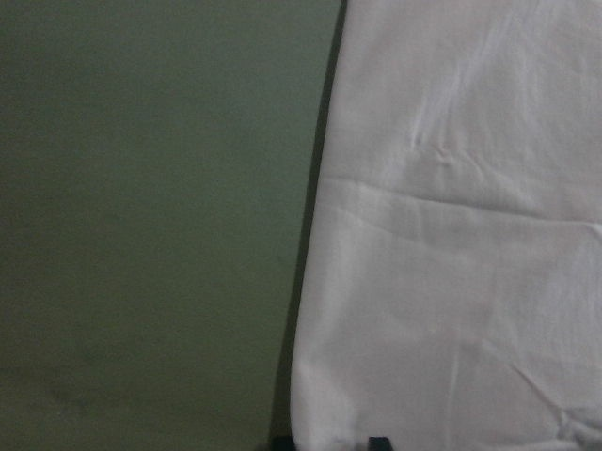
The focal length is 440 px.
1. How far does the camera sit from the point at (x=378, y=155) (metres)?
approximately 0.177 m
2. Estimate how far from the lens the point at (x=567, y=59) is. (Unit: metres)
approximately 0.200 m
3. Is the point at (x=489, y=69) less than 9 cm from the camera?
no
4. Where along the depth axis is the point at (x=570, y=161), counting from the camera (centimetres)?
approximately 19.3 cm
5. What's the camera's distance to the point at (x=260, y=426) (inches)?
approximately 6.2 in
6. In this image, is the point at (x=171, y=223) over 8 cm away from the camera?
yes
